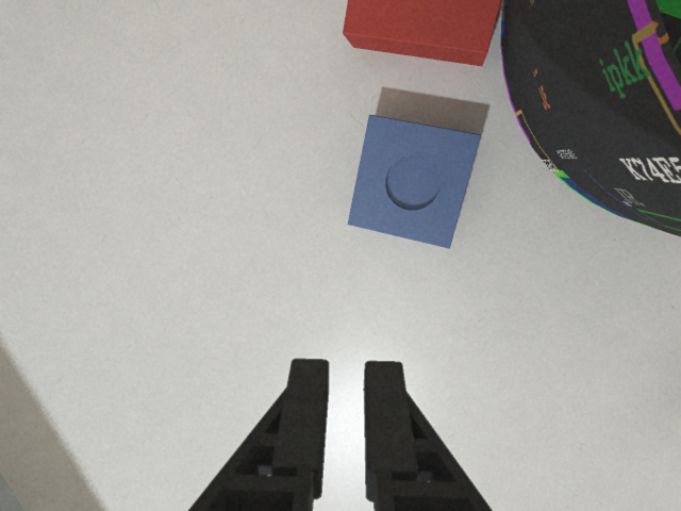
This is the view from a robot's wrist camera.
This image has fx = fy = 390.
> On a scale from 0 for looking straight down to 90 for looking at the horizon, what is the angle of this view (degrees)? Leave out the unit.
19
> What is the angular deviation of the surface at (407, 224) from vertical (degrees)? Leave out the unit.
90
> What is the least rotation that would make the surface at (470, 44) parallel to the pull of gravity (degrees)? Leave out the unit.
88
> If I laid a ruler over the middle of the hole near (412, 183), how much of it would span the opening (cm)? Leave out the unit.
3
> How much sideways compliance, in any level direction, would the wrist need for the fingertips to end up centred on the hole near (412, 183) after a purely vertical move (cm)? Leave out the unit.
4
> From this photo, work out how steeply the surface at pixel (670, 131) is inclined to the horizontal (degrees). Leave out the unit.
90
